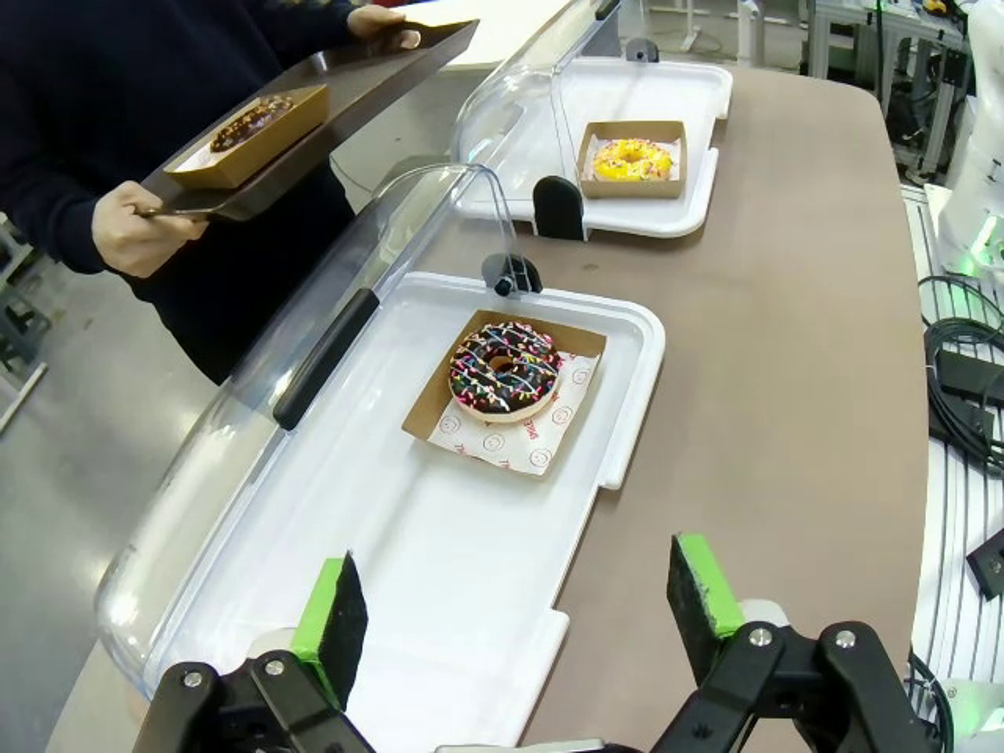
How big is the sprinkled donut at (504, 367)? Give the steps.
Physical size ≈ 8.9 cm
Edge pixels: (458, 349), (550, 395)
Size in pixels = √((550 - 458)² + (395 - 349)²) = 103 px
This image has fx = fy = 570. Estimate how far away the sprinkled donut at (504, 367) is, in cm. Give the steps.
Distance = focal length × physical size / size in pixels = 570 × 8.9 / 103 = 49.3 cm
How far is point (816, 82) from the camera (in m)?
0.76
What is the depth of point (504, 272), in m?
0.51
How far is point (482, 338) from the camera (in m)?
0.49
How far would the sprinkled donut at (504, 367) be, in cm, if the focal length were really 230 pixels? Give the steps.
Distance = focal length × physical size / size in pixels = 230 × 8.9 / 103 = 19.9 cm
